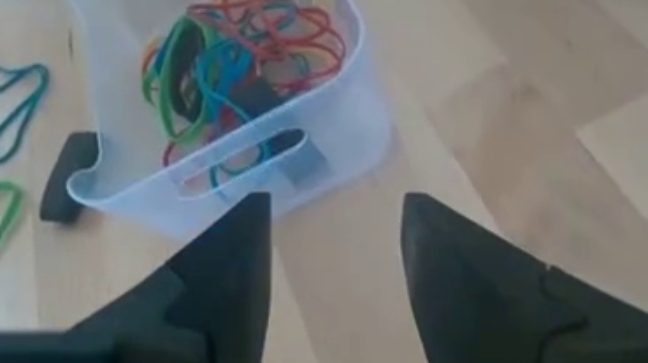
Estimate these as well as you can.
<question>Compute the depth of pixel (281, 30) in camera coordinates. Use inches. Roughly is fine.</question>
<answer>13 inches</answer>
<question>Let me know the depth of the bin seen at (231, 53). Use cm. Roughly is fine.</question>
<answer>30 centimeters</answer>
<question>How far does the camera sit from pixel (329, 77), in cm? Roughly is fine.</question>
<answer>30 centimeters</answer>
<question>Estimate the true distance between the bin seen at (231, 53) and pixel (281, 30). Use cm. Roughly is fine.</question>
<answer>4 centimeters</answer>
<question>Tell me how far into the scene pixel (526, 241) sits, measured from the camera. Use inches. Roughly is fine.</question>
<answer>9 inches</answer>
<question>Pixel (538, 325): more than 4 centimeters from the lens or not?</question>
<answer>yes</answer>
